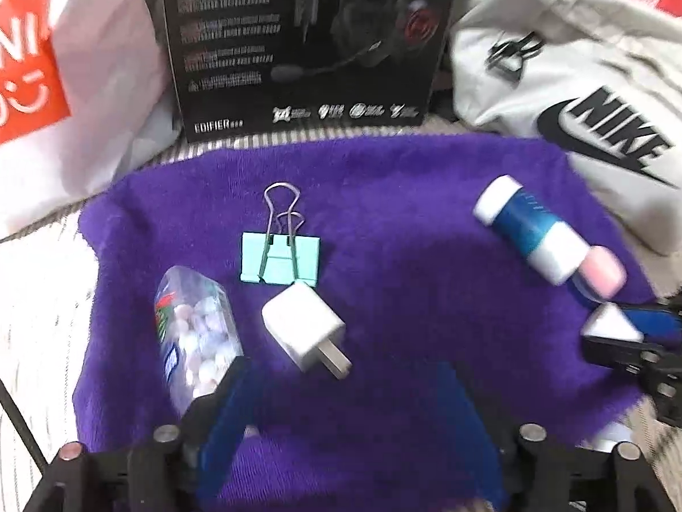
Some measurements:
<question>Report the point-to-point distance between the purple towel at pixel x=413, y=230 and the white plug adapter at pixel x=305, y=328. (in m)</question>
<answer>0.104 metres</answer>
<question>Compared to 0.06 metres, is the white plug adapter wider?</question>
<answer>no</answer>
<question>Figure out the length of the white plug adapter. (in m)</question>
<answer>0.048 metres</answer>
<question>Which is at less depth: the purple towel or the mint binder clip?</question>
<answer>the mint binder clip</answer>
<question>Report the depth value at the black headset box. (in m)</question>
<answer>0.185 metres</answer>
